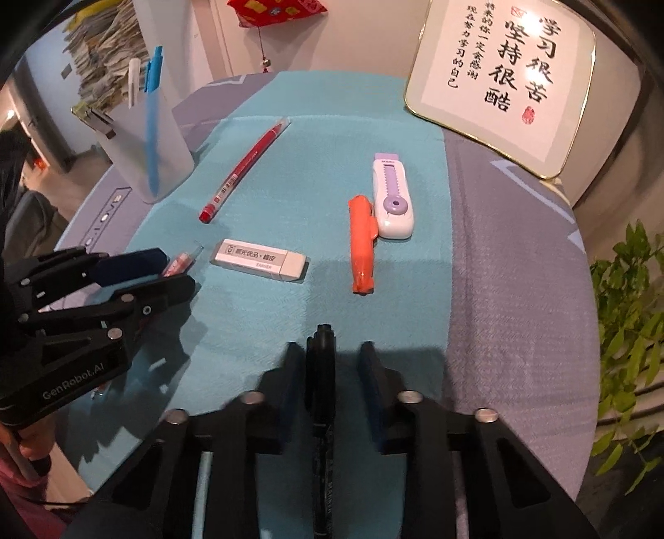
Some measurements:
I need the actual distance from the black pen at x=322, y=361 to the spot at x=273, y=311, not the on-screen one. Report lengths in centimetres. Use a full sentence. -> The spot at x=273, y=311 lies at a distance from the black pen at x=322, y=361 of about 4.3 cm.
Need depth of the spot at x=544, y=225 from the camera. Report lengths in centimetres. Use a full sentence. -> From the look of it, the spot at x=544, y=225 is 15.9 cm from the camera.
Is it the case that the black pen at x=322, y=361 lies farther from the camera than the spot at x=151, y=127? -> no
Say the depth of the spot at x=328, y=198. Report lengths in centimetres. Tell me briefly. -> The camera depth at the spot at x=328, y=198 is 17.4 cm.
